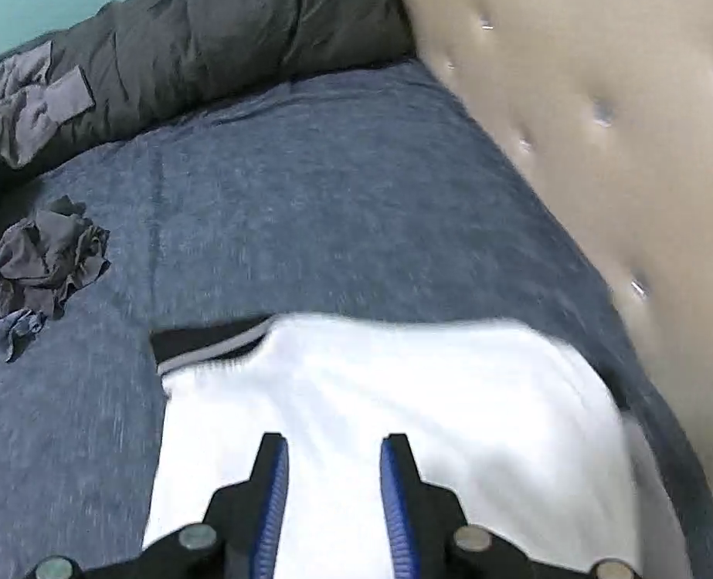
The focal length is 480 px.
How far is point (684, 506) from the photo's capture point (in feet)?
0.852

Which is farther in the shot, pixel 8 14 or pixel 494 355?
pixel 8 14

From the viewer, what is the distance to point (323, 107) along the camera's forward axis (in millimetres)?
620

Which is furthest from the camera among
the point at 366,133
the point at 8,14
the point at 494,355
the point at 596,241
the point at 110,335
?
the point at 8,14

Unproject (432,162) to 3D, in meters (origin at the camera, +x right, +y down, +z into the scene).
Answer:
(0.084, -0.141, 0.511)

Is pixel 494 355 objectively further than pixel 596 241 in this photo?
No

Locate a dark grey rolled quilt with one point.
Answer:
(218, 22)

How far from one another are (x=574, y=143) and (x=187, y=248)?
41.1 centimetres

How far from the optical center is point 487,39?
0.443 metres

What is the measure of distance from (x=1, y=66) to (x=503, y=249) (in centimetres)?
84.1

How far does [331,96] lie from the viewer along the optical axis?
62.9cm

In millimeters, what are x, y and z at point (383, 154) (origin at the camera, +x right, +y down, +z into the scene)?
(32, -157, 537)

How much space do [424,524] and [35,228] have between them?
23.83 inches

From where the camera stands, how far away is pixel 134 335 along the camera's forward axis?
1.456 feet

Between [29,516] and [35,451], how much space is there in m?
0.071

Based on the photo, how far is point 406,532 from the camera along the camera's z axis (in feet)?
0.271

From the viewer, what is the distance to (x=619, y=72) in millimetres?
274

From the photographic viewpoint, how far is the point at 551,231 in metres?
0.419
